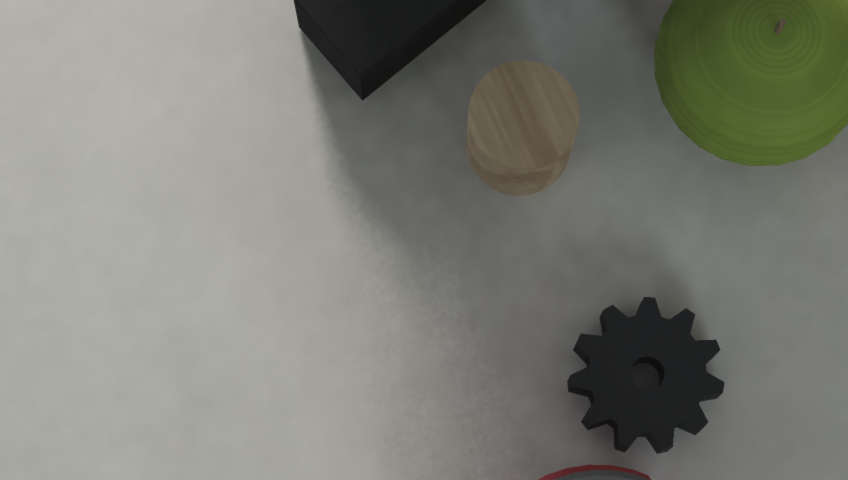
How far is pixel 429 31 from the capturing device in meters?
0.782

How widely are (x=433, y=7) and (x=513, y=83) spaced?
0.043 meters

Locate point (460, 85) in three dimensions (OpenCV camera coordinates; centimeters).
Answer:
(1.4, -5.8, 79.9)

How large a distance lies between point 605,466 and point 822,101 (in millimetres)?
156

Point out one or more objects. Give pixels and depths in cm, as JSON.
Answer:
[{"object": "cylinder", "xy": [521, 127], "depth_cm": 75.0}]

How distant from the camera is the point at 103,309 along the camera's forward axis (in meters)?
0.782

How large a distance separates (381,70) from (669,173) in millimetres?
115

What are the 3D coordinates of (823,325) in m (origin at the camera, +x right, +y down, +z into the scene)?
(0.147, 0.032, 0.781)

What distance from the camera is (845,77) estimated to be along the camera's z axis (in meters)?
0.737

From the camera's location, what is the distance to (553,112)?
75.1 cm

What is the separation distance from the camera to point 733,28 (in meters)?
0.731

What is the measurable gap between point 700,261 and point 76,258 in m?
0.232

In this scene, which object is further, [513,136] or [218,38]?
[218,38]

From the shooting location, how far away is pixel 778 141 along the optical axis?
2.431 feet

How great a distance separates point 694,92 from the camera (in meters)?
0.741

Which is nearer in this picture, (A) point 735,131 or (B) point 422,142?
(A) point 735,131

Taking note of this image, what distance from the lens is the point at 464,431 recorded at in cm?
77.3
